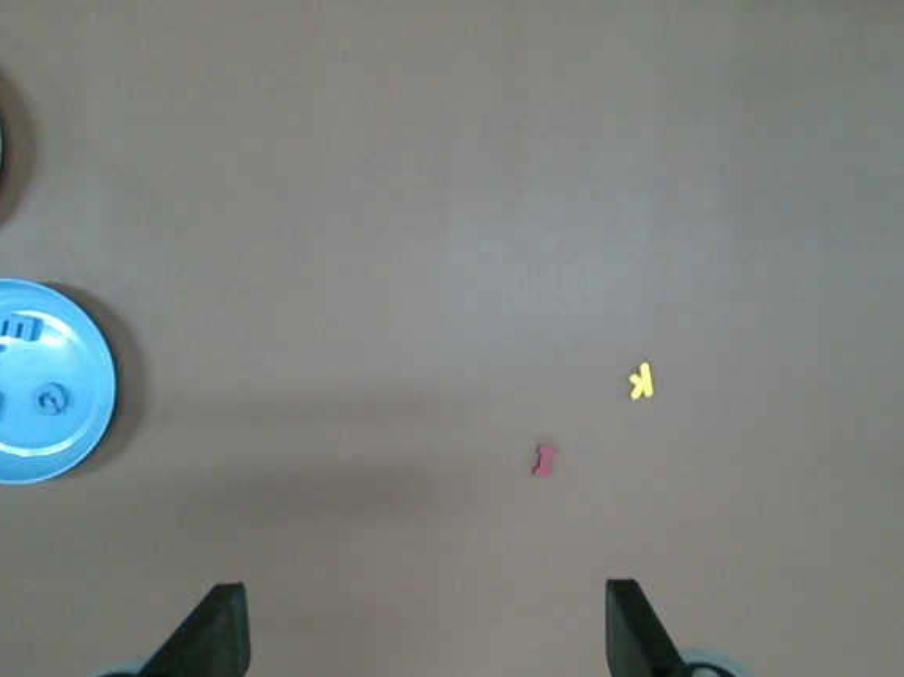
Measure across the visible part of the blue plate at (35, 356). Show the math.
Real size ≈ 19.2 cm
Opposite edges: (38, 284), (38, 480)
Apparent size = 480 − 284 = 196 px
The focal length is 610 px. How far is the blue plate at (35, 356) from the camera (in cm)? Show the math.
Distance = focal length × real size / apparent size = 610 × 19.2 / 196 = 59.8 cm
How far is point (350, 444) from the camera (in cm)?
61.8
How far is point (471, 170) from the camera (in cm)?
60.2
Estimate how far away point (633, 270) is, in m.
0.61
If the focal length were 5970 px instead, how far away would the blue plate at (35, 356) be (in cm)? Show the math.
Distance = focal length × real size / apparent size = 5970 × 19.2 / 196 = 584.8 cm
